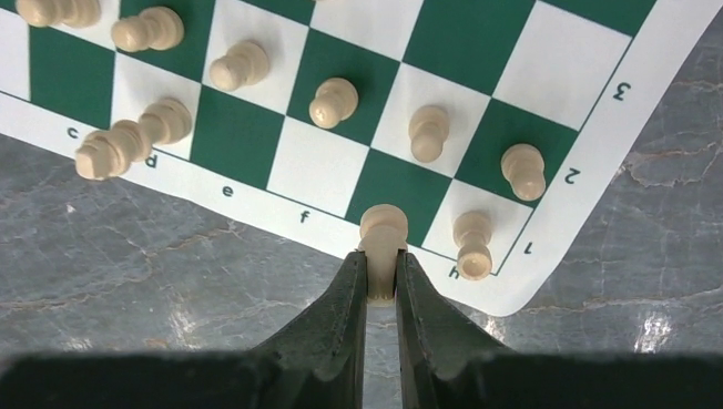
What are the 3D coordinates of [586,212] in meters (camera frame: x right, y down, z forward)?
(0.094, 0.003, 0.195)

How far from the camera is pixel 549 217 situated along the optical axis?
0.199m

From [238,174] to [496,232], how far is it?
0.116m

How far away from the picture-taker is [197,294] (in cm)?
25.4

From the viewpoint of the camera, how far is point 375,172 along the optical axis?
0.204m

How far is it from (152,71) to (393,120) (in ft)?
0.332

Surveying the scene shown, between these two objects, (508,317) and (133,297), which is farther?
(133,297)

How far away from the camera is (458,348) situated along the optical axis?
76mm

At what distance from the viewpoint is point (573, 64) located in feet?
0.559

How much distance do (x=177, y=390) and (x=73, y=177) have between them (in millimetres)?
237

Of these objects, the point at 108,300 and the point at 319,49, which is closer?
the point at 319,49

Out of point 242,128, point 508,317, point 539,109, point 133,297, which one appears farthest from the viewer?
point 133,297

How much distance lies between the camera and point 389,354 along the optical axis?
250 mm

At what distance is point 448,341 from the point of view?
3.12 inches

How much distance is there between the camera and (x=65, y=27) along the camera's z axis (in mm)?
199

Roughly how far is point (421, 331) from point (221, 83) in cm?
12.2

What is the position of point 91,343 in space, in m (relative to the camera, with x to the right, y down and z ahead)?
(-0.157, 0.081, 0.285)

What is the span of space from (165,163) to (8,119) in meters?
0.075

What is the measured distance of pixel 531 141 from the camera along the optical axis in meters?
0.186

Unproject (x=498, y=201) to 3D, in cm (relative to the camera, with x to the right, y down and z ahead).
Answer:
(5.8, -0.1, 20.0)

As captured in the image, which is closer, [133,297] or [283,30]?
[283,30]

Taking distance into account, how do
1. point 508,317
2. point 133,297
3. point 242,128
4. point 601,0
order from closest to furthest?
point 601,0
point 242,128
point 508,317
point 133,297

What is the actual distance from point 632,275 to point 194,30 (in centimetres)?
21.1
